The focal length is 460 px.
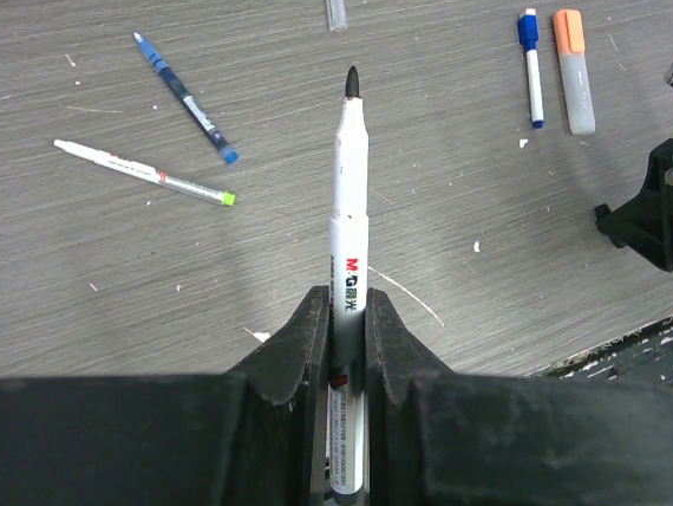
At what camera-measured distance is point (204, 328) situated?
33.6 centimetres

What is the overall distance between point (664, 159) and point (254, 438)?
344mm

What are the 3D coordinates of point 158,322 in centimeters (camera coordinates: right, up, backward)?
(-12.5, -4.9, -33.1)

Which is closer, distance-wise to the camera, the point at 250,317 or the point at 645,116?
the point at 250,317

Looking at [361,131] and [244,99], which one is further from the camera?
[244,99]

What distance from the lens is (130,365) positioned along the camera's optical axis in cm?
32.5

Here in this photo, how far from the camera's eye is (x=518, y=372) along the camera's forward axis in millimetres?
381

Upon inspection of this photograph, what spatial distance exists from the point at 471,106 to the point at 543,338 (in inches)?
8.22

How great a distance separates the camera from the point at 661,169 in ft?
0.986

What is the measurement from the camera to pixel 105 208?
331 mm

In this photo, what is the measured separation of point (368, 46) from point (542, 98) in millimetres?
167

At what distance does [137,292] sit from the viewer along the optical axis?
12.99 inches

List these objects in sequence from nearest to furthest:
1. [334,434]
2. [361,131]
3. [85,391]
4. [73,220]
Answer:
[85,391]
[361,131]
[334,434]
[73,220]

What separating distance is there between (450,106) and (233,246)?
8.58 inches

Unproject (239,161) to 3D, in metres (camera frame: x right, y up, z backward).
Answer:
(-0.074, 0.070, -0.353)

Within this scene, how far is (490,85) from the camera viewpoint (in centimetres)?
40.4

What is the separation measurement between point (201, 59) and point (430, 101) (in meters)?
0.189

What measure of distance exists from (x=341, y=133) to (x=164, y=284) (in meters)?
0.262

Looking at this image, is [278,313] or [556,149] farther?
[556,149]

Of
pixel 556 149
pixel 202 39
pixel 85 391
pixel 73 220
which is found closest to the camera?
pixel 85 391

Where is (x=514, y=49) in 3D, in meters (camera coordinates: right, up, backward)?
(0.163, 0.187, -0.413)

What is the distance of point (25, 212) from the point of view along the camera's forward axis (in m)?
0.321

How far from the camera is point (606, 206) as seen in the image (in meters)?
0.406
